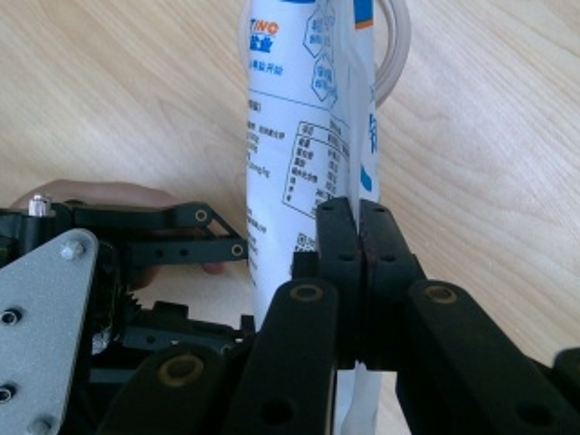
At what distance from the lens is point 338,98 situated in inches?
4.73

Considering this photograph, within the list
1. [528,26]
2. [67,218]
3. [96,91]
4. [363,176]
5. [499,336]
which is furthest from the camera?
[96,91]

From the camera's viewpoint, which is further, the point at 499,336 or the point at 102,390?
the point at 102,390

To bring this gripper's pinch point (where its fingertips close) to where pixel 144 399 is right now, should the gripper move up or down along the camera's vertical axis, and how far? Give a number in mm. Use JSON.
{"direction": "down", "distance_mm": 17}

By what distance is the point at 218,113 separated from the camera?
0.280m

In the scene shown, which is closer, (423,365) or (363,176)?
(423,365)

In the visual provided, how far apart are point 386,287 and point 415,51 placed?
23.1 centimetres

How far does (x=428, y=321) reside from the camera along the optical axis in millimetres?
64

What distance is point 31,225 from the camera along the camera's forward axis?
0.148m

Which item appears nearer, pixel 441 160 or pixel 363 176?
pixel 363 176

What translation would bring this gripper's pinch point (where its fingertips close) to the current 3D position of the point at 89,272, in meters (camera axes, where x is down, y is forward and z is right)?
(0.011, 0.016, -0.079)

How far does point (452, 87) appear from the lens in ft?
0.852

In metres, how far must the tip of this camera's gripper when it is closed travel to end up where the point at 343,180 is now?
0.029

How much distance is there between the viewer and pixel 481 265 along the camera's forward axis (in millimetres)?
263

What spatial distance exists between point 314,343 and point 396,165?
0.736 feet

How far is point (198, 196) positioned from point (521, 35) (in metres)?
0.247

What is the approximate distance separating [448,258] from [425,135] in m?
0.086

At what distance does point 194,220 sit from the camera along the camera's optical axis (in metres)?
0.175

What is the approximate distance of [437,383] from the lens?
0.193 ft

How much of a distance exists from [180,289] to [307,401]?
0.837 feet

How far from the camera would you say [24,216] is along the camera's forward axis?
0.149m

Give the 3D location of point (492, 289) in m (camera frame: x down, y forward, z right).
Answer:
(0.050, 0.263, 0.140)

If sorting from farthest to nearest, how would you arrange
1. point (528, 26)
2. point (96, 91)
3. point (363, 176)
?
point (96, 91) > point (528, 26) > point (363, 176)

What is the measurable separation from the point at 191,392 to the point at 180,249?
0.408 feet

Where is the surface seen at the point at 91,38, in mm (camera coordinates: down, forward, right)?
(-127, 288, -140)

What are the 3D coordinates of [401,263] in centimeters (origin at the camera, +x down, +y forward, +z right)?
(0.9, 7.9, 2.3)

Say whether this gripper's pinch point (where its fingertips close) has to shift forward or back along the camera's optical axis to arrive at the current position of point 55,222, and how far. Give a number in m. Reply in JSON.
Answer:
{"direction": "forward", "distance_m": 0.044}
